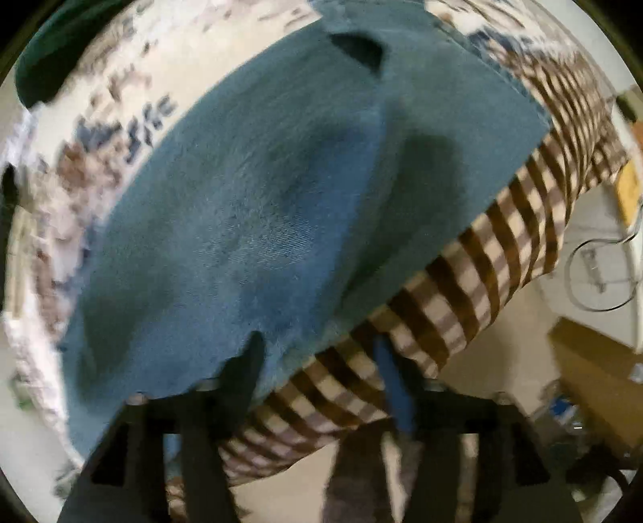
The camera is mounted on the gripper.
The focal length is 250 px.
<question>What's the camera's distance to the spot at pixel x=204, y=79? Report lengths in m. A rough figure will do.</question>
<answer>Roughly 0.14 m.</answer>
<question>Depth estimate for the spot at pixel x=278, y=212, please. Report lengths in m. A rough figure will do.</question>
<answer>Its depth is about 0.14 m.</answer>
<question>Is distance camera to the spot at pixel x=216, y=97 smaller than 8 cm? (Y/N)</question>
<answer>N</answer>
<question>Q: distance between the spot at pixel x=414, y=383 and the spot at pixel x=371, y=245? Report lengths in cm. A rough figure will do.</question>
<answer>Approximately 8 cm.</answer>
